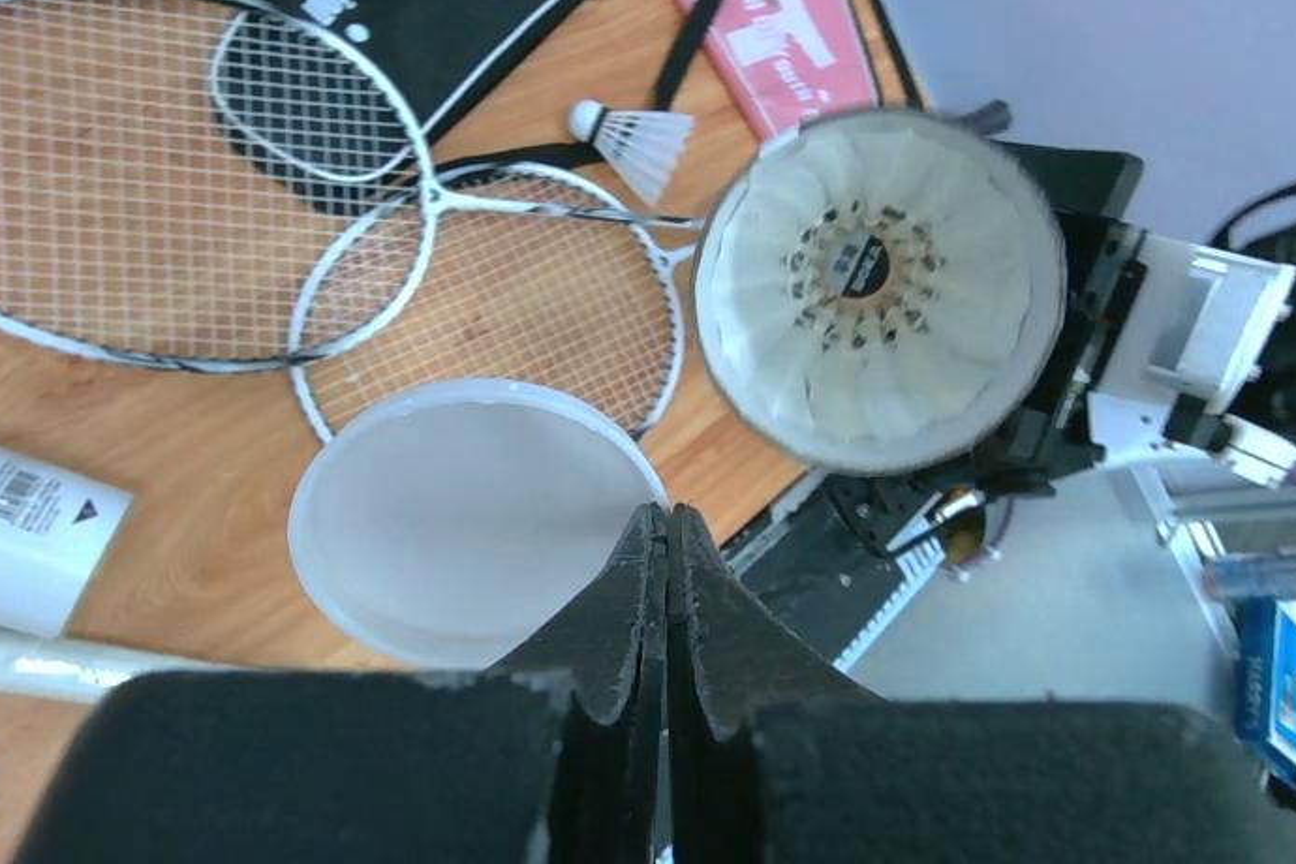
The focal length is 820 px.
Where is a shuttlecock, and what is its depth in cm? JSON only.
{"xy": [639, 139], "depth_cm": 52.6}
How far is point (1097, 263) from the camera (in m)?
0.29
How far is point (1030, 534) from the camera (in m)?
0.72
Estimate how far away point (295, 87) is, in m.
0.43
